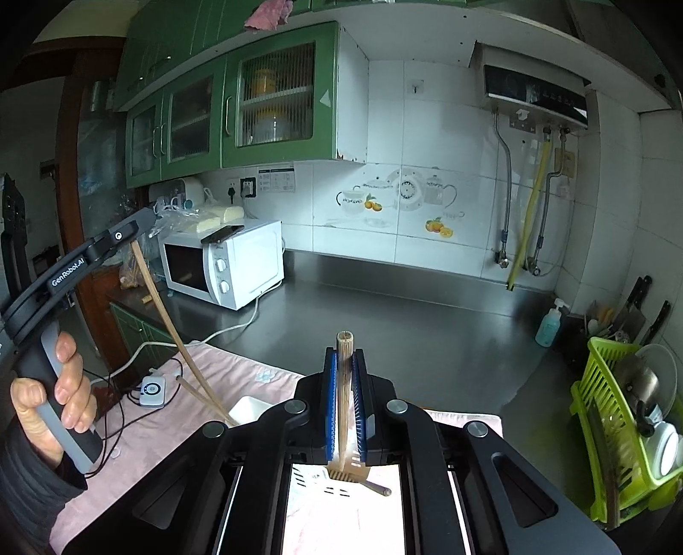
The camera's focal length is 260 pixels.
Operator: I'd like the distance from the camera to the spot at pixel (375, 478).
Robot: I'd say 34.6 centimeters.
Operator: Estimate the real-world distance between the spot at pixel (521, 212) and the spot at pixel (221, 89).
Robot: Estimated: 105.4 centimeters.
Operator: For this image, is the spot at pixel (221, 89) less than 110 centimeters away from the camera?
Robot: Yes.
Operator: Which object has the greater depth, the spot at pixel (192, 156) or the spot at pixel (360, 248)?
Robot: The spot at pixel (360, 248) lies farther out.
